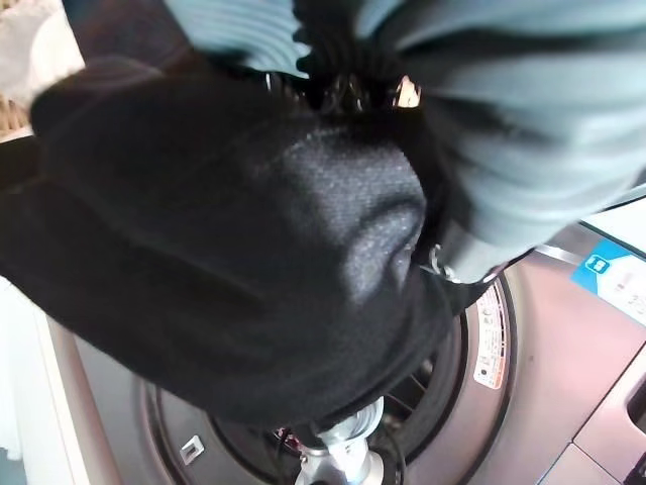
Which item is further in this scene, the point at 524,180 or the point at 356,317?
the point at 356,317

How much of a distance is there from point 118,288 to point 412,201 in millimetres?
84

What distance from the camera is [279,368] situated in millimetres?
91

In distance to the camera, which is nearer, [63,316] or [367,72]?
[367,72]

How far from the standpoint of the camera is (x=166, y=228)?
79 mm

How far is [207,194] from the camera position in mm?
83

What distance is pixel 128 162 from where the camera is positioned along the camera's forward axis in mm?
77

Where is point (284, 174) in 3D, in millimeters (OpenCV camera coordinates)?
(-10, -20, 72)

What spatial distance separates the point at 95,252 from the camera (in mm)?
86

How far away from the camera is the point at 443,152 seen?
0.220 ft

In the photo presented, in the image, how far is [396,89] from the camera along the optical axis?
0.083 m

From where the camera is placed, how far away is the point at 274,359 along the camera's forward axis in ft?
0.293

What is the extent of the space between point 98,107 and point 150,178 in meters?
0.020

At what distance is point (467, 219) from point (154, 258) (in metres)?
0.081

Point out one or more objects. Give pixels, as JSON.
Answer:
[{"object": "cloth", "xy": [231, 274]}]

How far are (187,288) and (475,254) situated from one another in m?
0.079

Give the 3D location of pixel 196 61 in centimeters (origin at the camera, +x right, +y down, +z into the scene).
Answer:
(-3.3, -4.9, 7.8)
